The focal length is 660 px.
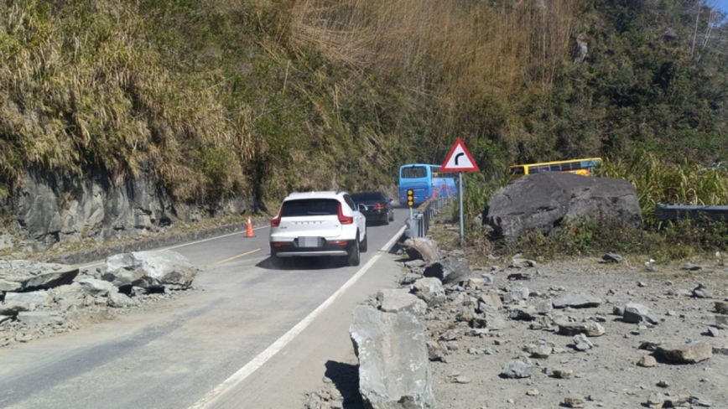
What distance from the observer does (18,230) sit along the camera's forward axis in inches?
650

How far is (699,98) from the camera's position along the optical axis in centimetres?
4781

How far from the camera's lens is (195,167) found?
991 inches

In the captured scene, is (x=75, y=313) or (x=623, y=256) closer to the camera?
(x=75, y=313)

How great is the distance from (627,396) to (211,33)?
31286mm

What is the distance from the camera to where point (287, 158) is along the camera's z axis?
33.5 meters

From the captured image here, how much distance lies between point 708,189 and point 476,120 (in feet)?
112

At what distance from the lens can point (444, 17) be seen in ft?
166

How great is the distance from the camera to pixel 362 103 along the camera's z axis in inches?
1788

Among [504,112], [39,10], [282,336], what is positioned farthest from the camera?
[504,112]

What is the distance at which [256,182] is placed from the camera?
31562 mm

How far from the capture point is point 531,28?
5366 centimetres

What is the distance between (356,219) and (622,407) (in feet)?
33.6

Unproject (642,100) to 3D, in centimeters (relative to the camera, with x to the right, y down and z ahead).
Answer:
(2035, -758, 4847)

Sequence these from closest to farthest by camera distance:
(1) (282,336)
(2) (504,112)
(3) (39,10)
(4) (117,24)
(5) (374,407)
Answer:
1. (5) (374,407)
2. (1) (282,336)
3. (3) (39,10)
4. (4) (117,24)
5. (2) (504,112)

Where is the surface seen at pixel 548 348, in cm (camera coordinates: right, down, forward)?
(190, 148, 682)

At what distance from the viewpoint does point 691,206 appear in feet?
46.3

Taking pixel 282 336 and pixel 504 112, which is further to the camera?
pixel 504 112

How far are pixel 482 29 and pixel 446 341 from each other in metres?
48.4

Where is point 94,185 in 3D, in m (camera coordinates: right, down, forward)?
(-7.97, -0.56, 19.56)

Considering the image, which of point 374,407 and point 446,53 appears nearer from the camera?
point 374,407

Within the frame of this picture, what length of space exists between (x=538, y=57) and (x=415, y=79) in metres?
10.7

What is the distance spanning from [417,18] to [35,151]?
3721 cm
